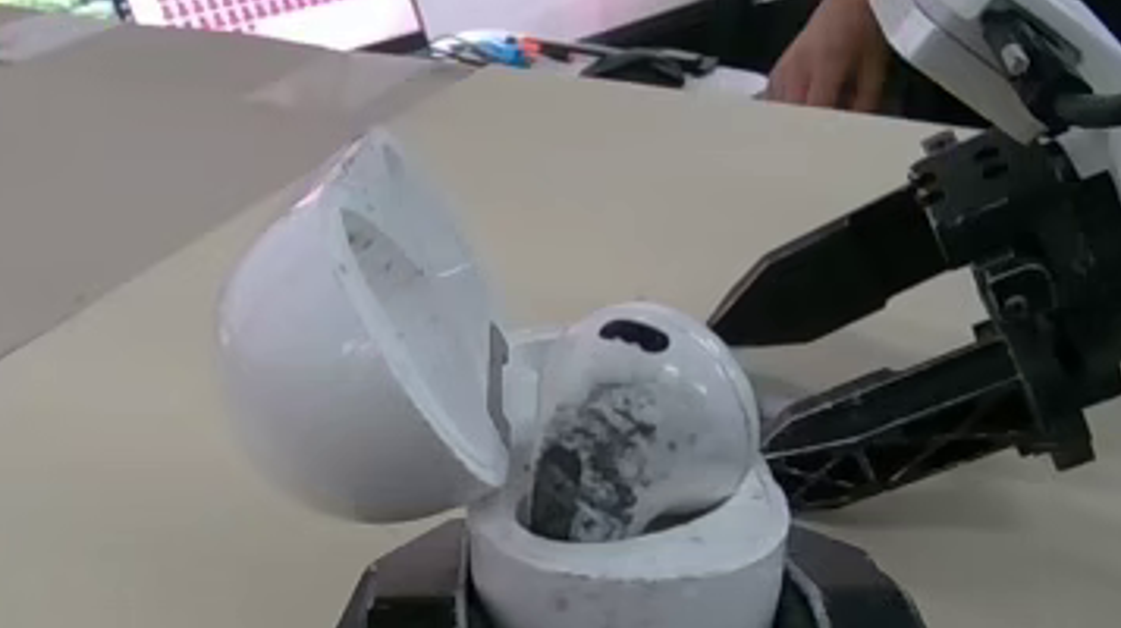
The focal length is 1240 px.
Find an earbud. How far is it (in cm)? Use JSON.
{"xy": [648, 406], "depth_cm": 7.6}
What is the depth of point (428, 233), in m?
0.081
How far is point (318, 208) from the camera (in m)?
0.071
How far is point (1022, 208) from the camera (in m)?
0.245
